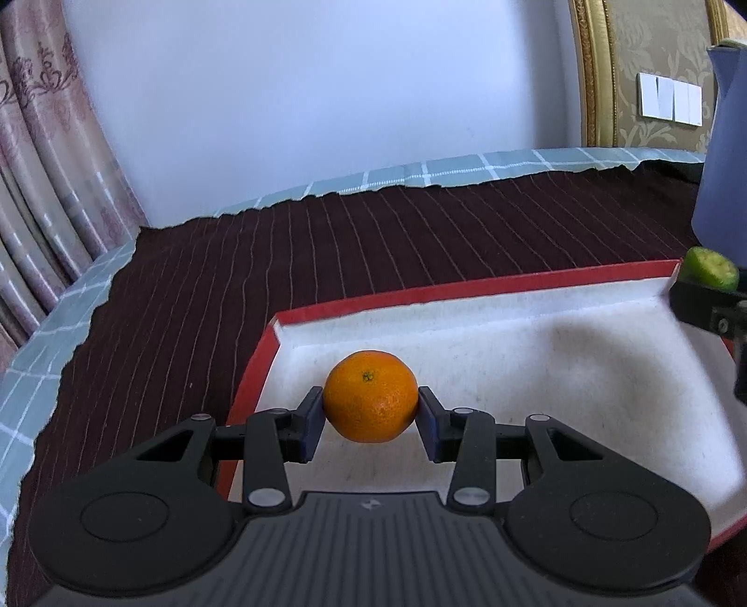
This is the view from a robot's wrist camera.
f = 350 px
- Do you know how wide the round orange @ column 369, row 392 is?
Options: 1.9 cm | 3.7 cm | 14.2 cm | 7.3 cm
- 3.7 cm
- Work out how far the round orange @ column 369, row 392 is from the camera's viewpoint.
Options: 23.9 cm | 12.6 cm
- 12.6 cm
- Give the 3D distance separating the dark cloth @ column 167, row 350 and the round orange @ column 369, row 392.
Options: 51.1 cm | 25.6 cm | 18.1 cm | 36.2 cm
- 25.6 cm
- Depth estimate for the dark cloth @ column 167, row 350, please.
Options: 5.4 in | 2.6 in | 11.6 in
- 11.6 in
